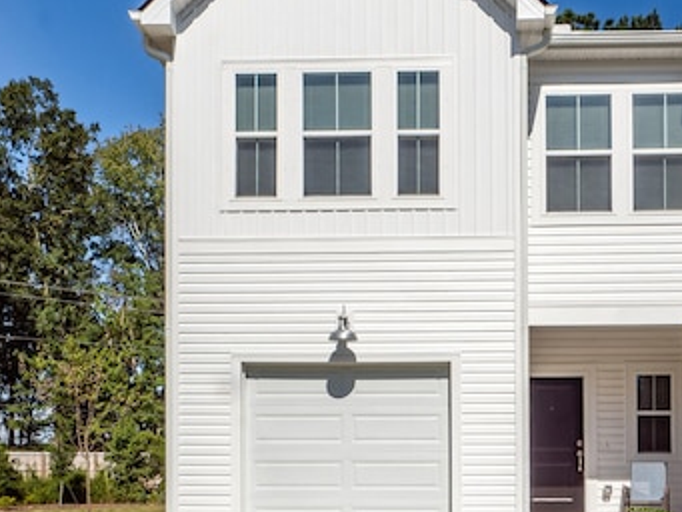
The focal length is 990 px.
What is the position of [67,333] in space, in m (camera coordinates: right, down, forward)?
(-9.52, 2.68, 35.39)

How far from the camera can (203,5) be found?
39.0 feet

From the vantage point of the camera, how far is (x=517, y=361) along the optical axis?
439 inches

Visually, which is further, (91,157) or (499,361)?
(91,157)

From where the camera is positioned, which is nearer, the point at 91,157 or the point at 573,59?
the point at 573,59

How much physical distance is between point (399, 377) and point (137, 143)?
2776cm

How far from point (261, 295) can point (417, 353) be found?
6.33 ft

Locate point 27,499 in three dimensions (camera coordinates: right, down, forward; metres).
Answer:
(-7.01, 5.45, 22.85)

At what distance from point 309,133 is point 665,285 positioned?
15.3 feet

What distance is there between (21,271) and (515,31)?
2900cm

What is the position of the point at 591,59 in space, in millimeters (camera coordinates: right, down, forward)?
(3093, -2438, 12020)

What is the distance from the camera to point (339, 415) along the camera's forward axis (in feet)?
38.1

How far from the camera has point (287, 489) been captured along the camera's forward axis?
37.9 ft

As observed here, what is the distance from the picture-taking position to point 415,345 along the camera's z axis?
11.3 metres

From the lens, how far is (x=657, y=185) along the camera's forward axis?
11918mm

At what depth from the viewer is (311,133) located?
1164cm

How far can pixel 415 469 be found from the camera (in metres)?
11.4

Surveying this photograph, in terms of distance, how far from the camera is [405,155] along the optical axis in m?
11.5

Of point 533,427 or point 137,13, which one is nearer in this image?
point 137,13

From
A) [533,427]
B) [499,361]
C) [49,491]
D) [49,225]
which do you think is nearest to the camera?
[499,361]

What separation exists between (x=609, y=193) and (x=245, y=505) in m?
5.73

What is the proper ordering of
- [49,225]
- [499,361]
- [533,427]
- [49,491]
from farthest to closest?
[49,225] → [49,491] → [533,427] → [499,361]

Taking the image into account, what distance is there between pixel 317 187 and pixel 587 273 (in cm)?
345
